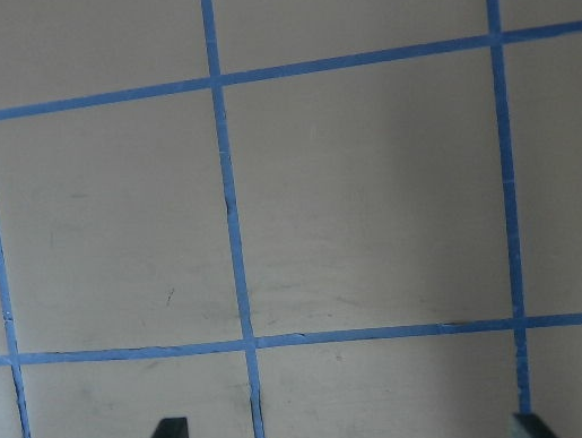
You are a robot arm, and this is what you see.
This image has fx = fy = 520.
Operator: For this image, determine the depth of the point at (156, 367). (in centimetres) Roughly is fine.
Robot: 50 centimeters.
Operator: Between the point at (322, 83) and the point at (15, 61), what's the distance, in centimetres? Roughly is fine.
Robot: 29 centimeters.
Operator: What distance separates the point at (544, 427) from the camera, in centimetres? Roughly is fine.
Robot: 13 centimeters.
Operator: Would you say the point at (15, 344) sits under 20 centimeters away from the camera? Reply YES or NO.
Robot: NO.
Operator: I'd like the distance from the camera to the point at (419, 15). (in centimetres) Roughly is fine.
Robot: 44 centimeters.
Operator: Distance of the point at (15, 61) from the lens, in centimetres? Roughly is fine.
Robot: 50 centimeters.
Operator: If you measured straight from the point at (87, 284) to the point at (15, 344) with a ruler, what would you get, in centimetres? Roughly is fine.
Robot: 10 centimeters.
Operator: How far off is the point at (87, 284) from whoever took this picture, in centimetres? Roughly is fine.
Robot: 50 centimeters.
